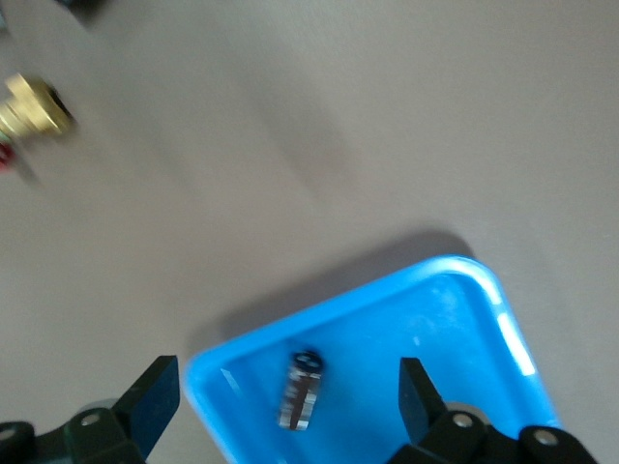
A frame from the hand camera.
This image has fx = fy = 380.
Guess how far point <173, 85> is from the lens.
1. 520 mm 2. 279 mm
2.

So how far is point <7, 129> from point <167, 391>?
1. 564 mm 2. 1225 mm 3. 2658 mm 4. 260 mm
4.

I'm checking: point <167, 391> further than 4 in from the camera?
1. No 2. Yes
2.

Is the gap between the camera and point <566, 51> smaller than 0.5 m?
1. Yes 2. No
1.

